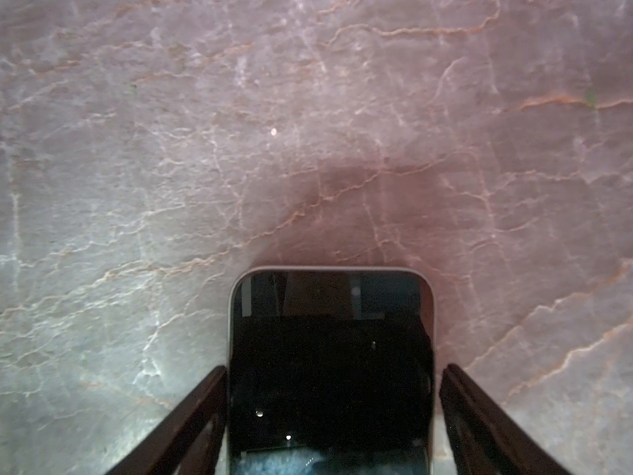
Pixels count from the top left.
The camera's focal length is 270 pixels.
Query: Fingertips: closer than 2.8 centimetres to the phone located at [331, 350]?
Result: Yes
